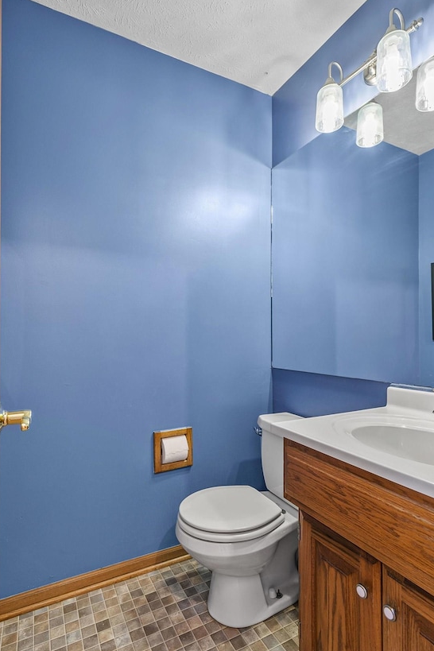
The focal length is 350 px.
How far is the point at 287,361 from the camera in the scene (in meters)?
1.93

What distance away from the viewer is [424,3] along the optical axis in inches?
48.7

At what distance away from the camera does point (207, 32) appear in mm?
1632

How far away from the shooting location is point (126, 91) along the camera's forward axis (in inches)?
65.5

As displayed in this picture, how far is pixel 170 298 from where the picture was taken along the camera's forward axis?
68.6 inches

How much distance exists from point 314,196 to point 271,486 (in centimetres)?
145

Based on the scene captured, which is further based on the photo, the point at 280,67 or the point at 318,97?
the point at 280,67

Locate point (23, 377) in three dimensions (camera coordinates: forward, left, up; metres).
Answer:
(1.43, 0.79, -0.21)

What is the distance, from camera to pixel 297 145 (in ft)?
6.19

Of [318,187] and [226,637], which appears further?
[318,187]

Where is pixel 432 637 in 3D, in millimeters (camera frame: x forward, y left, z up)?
(693, -432, -629)

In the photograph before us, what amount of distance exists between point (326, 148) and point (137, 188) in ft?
3.03

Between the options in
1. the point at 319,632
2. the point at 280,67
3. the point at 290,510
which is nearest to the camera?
the point at 319,632

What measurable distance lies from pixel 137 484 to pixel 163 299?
2.91ft

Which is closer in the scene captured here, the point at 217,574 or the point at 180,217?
the point at 217,574

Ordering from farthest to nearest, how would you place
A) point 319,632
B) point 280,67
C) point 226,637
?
point 280,67 → point 226,637 → point 319,632

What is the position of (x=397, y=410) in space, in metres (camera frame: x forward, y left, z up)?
(1.30, -0.67, -0.32)

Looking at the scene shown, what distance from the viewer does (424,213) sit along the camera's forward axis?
1.23 m

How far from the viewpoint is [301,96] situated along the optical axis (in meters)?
1.85

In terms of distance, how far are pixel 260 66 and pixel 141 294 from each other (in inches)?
52.7

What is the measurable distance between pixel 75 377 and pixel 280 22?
181 cm

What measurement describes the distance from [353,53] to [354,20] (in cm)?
13

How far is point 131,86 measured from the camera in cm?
168
